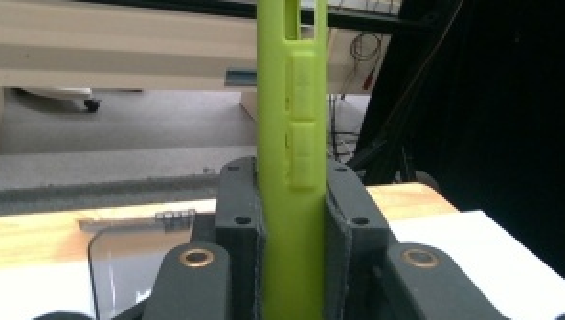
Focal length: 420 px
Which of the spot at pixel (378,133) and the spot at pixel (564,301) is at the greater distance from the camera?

The spot at pixel (378,133).

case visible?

Yes.

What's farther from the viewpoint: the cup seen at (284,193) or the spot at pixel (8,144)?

Not in this picture.

